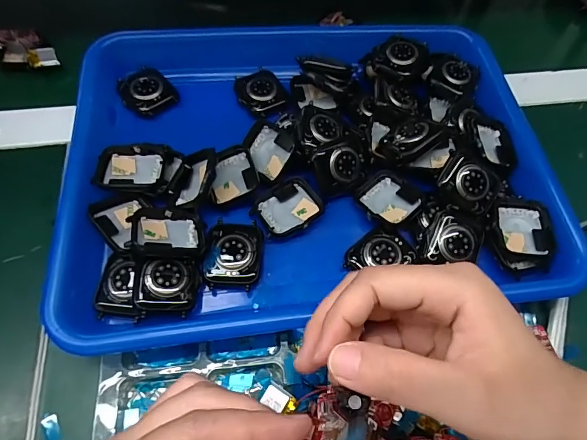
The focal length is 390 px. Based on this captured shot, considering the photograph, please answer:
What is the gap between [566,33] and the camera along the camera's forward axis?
847 mm

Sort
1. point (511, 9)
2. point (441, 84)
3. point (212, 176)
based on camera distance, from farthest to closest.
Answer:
point (511, 9) → point (441, 84) → point (212, 176)

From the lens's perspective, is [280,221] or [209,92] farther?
[209,92]

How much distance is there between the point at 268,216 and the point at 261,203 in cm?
1.1

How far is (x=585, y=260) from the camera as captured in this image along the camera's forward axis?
24.1 centimetres

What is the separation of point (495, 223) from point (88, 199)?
26.4 centimetres

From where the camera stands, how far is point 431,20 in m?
1.88

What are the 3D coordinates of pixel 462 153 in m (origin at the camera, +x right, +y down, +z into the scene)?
(0.117, -0.046, 0.267)

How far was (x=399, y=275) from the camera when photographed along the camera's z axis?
0.545 ft

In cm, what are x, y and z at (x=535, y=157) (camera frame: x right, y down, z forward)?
(17.7, -4.6, 28.0)

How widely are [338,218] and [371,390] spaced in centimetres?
14.5

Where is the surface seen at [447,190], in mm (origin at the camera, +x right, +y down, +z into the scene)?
(104, -20, 258)

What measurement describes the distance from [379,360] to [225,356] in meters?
0.13

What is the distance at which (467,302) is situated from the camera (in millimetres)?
157

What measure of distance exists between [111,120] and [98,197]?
0.07 meters

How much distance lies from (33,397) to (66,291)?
0.222 feet

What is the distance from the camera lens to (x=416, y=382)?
138 mm

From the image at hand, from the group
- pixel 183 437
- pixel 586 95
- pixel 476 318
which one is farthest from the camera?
pixel 586 95

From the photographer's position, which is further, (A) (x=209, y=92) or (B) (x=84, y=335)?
(A) (x=209, y=92)

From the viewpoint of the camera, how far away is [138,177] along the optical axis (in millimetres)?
269

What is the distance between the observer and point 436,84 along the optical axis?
31.3 centimetres

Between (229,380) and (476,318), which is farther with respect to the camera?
(229,380)

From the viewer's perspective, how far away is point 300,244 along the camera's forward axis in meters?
0.27
